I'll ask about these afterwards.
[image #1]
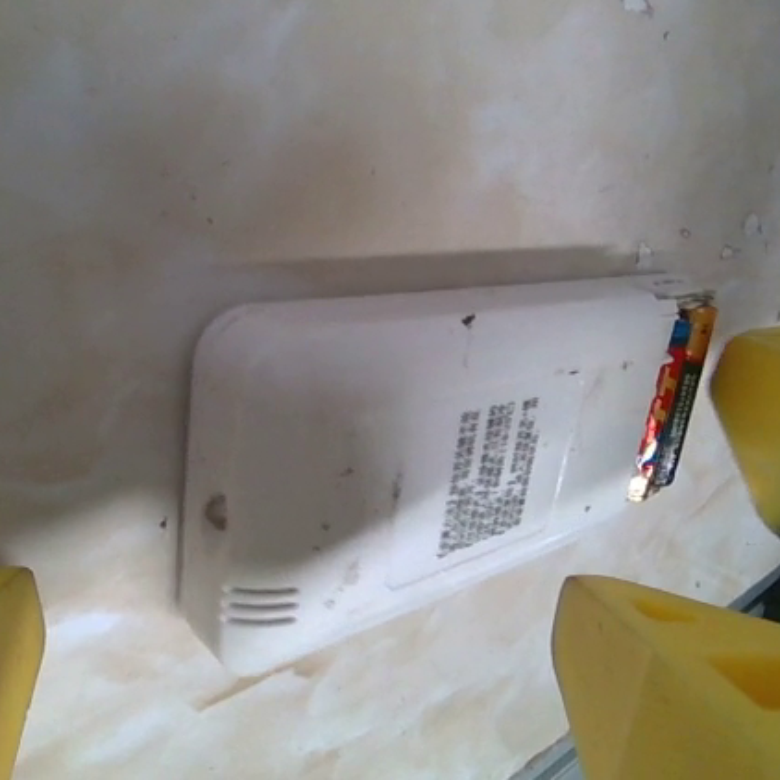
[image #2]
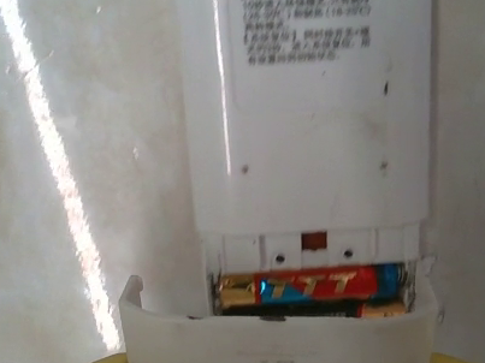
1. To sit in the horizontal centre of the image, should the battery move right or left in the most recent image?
Left
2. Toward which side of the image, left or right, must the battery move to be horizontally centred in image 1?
Left
